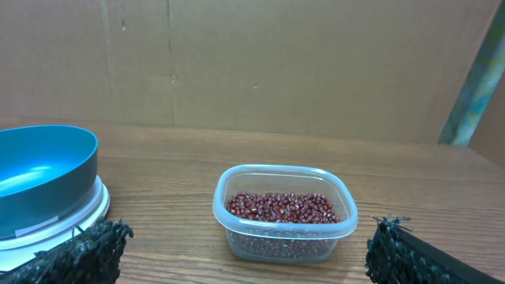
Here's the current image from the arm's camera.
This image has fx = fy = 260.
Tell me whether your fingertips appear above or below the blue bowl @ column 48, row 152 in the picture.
Below.
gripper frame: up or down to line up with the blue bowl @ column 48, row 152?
down
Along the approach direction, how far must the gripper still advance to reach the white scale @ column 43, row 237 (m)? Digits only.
0.126
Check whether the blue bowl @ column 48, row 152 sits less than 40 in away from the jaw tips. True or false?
True.
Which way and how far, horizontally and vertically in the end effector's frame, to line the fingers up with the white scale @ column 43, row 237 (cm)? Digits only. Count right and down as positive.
[-21.7, 13.0]
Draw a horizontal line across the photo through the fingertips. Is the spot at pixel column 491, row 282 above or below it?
Below.
